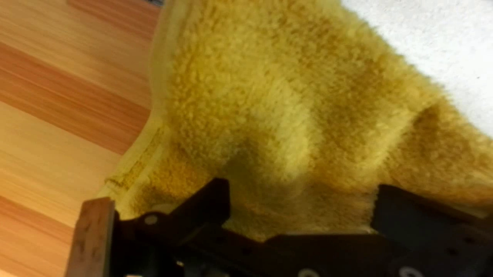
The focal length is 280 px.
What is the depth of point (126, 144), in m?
0.144
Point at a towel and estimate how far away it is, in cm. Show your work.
Pixel: (277, 96)
Edge pixels: (147, 120), (467, 120)
Apparent span = 467 - 147 = 320 px
Actual span ≈ 13.7 cm
Distance = focal length * actual span / apparent span = 280 * 13.7 / 320 = 12.0 cm
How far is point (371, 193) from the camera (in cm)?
13.0
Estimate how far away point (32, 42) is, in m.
0.133
